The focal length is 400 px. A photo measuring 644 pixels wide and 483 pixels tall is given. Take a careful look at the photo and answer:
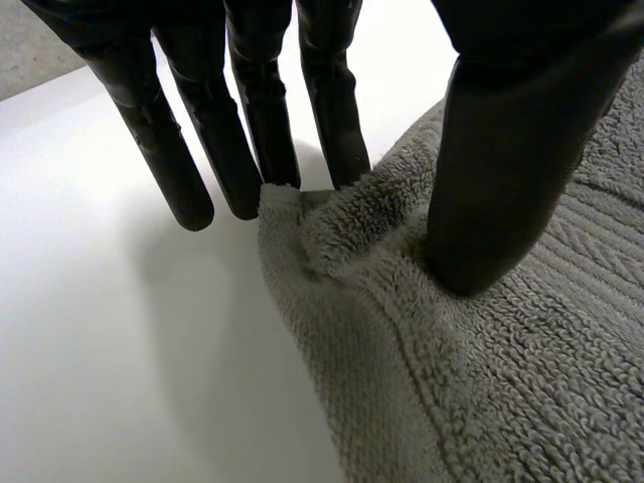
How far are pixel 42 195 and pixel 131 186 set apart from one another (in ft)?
0.230

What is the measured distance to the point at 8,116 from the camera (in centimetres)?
39.0

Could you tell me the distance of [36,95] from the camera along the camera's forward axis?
41.9cm

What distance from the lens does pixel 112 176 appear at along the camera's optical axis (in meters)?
0.280

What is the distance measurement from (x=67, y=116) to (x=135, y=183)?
0.523ft

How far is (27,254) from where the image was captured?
243 millimetres

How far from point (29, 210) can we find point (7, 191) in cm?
4.2

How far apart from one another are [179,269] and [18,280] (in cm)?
9.9

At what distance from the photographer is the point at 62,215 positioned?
0.856 ft

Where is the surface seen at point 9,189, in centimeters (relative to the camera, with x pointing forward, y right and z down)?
(29.3, -23.5, -4.1)

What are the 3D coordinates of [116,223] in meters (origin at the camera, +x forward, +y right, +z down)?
(0.248, -0.131, -0.013)

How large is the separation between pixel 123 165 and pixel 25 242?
0.080 meters

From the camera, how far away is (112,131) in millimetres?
322

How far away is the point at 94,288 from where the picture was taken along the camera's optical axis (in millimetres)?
222

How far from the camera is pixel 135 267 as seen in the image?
8.90 inches

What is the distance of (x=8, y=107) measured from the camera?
1.341ft

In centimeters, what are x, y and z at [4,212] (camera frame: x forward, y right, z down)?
(27.2, -22.2, -2.2)
